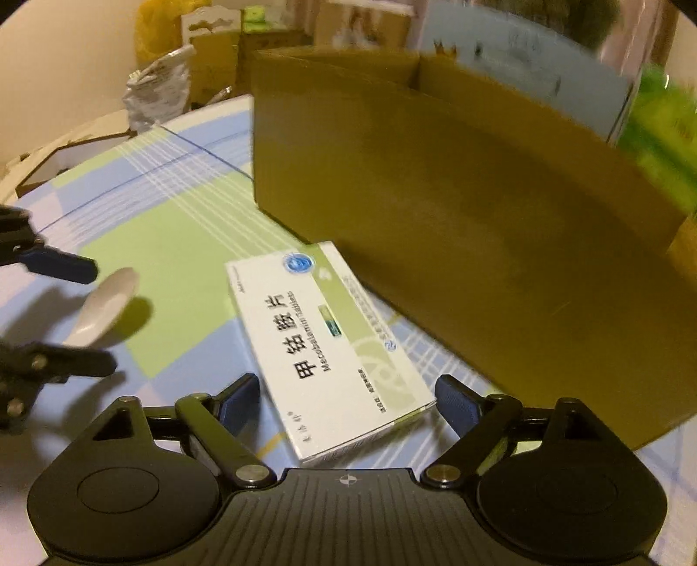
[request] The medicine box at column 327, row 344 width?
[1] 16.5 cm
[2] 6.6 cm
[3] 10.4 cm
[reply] [2]
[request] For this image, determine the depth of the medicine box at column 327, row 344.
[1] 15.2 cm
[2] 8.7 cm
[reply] [1]
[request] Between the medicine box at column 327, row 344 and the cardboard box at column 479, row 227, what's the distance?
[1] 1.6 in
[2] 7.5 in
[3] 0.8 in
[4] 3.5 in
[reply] [4]
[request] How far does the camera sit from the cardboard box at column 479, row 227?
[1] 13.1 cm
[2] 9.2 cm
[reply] [1]
